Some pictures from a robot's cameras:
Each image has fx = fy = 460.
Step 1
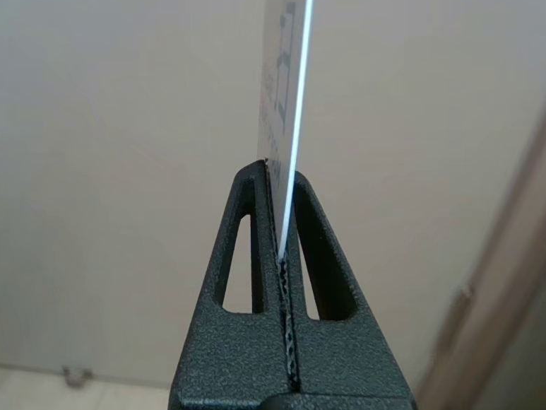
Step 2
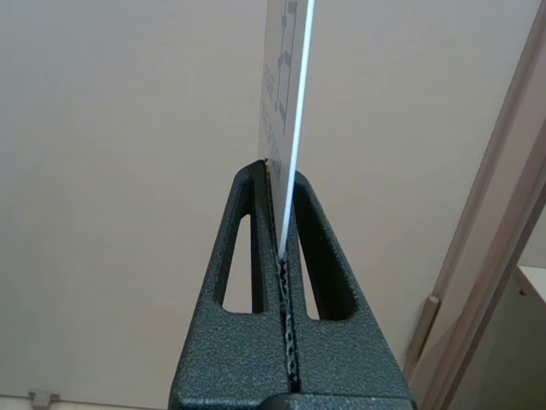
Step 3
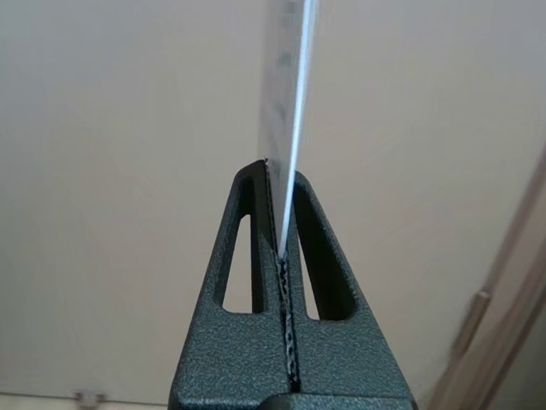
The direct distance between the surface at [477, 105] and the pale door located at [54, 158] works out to 53.7cm.
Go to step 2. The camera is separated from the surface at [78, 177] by 58.5cm.
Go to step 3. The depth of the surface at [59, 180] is 59.9cm.
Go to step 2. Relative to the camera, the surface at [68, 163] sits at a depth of 57.5cm.
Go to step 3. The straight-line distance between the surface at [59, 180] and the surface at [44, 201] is 4.4cm.
